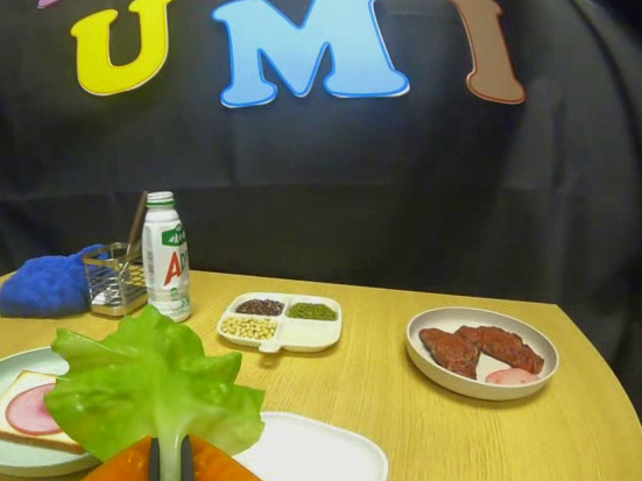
Q1. Estimate the extra distance from the camera to the surface at (441, 436) compared with the round pink ham slice at (32, 410).
Options: 7.0 centimeters | 12.8 centimeters
A1. 7.0 centimeters

Q2. Need the farther of the bottle at (166, 256) and the white tray at (331, 468) from the camera.
Options: the white tray | the bottle
A2. the bottle

Q3. Camera distance of the surface at (121, 278)?
Options: 77.1 centimeters | 51.1 centimeters
A3. 51.1 centimeters

Q4. Can you measure the bottle at (166, 256) to the white tray at (331, 468)?
Options: 37.2 centimeters | 74.7 centimeters | 301.0 centimeters | 149.9 centimeters
A4. 37.2 centimeters

Q5. In three-dimensional space, how far apart are the surface at (408, 340) and the surface at (121, 278)?
Options: 41.9 centimeters | 72.5 centimeters
A5. 41.9 centimeters

